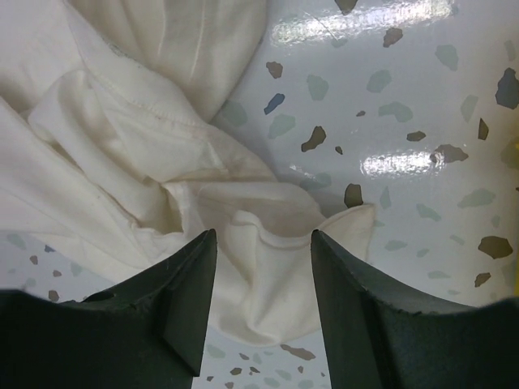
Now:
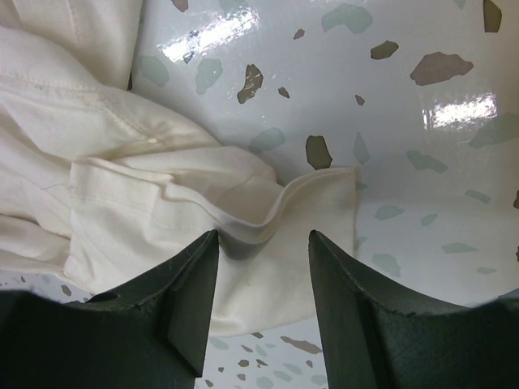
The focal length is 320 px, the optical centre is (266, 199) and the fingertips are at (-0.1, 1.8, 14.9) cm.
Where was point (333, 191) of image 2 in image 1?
[358, 224]
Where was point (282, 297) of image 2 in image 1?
[311, 310]
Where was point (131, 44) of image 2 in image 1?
[228, 92]
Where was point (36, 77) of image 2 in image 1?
[158, 109]
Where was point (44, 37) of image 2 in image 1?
[170, 79]
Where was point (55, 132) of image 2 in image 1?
[154, 154]
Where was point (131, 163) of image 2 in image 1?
[200, 186]
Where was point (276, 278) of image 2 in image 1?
[308, 295]
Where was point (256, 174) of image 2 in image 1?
[303, 206]
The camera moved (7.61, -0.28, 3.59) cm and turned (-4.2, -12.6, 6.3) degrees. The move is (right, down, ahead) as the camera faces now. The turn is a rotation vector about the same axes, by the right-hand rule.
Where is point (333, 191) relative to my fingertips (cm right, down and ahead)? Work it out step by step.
Match in image 1: (358, 224)
Lens distortion: small
Without the rotation = (358, 224) rotated by (4.2, 12.6, -6.3) degrees = (442, 186)
Shift in x = 442 - 333 = 109 px
Pixels from centre = 442 - 266 = 176 px
Depth = (focal length * move right - pixels from centre * move ahead) / shift = (320 * 7.61 - 176 * 3.59) / 109 = (2435.2 - 631.84) / 109 = 1803.36 / 109 = 16.5 cm
Right of the camera = (x - centre x) * depth / focal length = (333 - 266) * 16.5 / 320 = 3.5 cm
Down from the camera = (y - centre y) * depth / focal length = (191 - 199) * 16.5 / 320 = -0.4 cm
Offset = (right, down, depth) - fingertips = (3.5, -0.4, 16.5) - (-0.1, 1.8, 14.9) = (3.6, -2.2, 1.6) cm
Is that point where the fingertips would close? no
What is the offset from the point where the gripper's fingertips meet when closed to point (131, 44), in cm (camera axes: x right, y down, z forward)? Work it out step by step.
Match in image 1: (228, 92)
Lens distortion: small
Without the rotation = (228, 92) rotated by (4.2, 12.6, -6.3) degrees = (285, 67)
Shift in x = 285 - 131 = 154 px
Pixels from centre = 285 - 266 = 19 px
Depth = (focal length * move right - pixels from centre * move ahead) / shift = (320 * 7.61 - 19 * 3.59) / 154 = (2435.2 - 68.21) / 154 = 2366.99 / 154 = 15.4 cm
Right of the camera = (x - centre x) * depth / focal length = (131 - 266) * 15.4 / 320 = -6.5 cm
Down from the camera = (y - centre y) * depth / focal length = (44 - 199) * 15.4 / 320 = -7.5 cm
Offset = (right, down, depth) - fingertips = (-6.5, -7.5, 15.4) - (-0.1, 1.8, 14.9) = (-6.4, -9.3, 0.5) cm
Is that point where the fingertips would close? no
